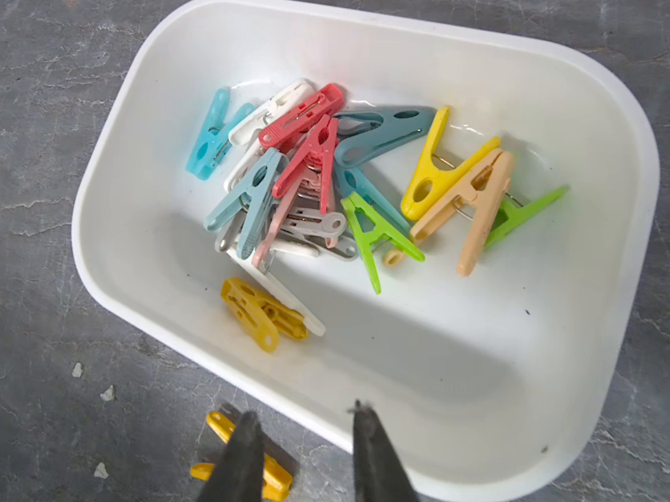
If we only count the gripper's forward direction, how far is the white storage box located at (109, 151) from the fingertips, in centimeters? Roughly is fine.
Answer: 15 centimeters
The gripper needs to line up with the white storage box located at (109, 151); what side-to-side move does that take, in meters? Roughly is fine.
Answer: left: 0.10 meters
